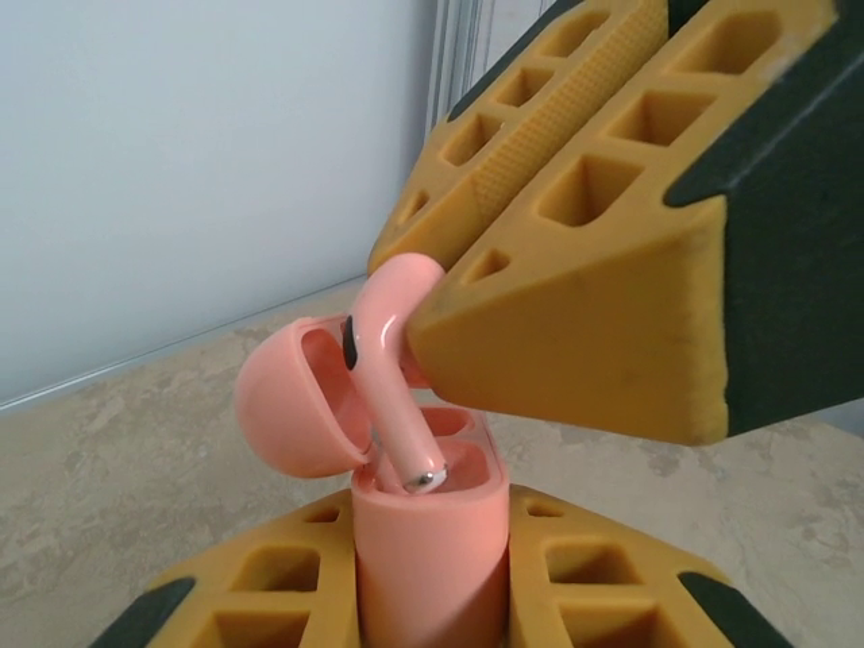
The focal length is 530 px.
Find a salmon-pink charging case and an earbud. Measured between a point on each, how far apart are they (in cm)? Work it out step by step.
Salmon-pink charging case: pixel (429, 542), depth ≈ 6.1 cm
Earbud: pixel (385, 358), depth ≈ 6.8 cm
Gap across the image ≈ 2.2 cm
Depth gap = 6.8 − 6.1 = 0.7 cm
Distance = √(gap across the image² + depth gap²) = √(2.2² + 0.7²) = 2.3 cm
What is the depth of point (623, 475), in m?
0.470
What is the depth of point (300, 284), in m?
0.820
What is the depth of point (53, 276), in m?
0.540
